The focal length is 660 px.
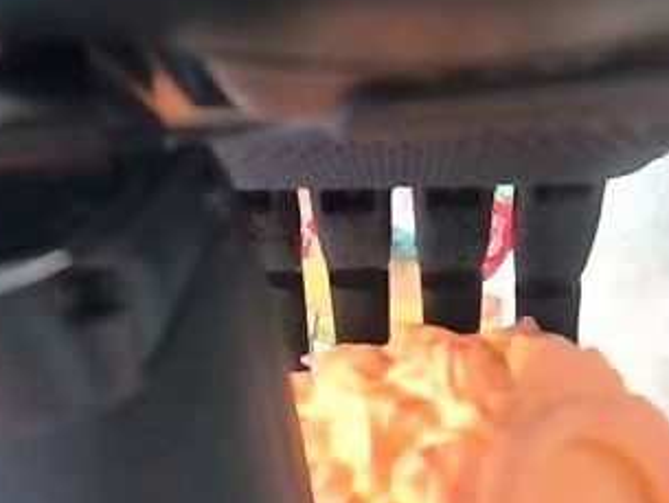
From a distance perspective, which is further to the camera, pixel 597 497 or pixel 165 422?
pixel 597 497

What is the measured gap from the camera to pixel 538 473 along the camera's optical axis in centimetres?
9.1

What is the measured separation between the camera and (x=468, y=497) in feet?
0.291

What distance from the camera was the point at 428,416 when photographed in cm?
9.9

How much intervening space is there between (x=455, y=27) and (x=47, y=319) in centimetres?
3.5

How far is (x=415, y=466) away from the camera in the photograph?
0.301ft

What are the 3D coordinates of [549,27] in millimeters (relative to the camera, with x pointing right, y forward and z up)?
(16, 52, 16)

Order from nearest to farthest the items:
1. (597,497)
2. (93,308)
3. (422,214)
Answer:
(93,308)
(597,497)
(422,214)

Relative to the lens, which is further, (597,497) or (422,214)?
(422,214)

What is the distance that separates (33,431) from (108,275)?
0.011 m

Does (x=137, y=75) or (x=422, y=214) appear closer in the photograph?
(x=137, y=75)

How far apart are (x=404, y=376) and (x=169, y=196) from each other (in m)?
0.066

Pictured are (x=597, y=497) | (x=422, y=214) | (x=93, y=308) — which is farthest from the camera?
(x=422, y=214)

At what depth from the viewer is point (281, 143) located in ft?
0.240

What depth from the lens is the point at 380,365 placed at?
0.364 feet

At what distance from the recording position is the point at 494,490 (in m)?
0.089

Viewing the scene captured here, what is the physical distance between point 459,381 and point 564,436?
0.72 inches

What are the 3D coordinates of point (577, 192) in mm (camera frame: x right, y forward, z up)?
(46, 126, 11)

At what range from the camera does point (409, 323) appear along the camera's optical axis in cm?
12.3

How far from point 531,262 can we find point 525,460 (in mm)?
58

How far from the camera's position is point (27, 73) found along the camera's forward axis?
5.0 centimetres

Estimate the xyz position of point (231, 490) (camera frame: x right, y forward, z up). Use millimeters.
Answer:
(-9, 52, -20)
